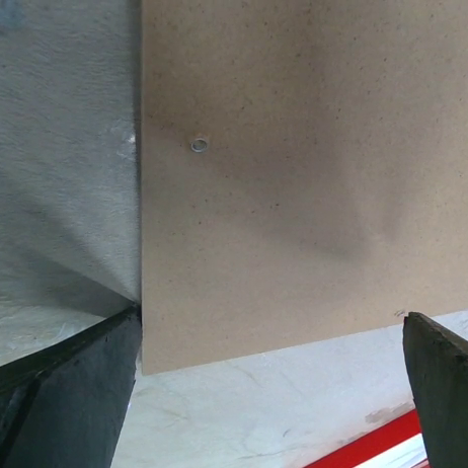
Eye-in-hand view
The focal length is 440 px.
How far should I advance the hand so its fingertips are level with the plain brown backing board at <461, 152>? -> 3.4 cm in the pointing direction.
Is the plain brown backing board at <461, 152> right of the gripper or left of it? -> Right, that's it.
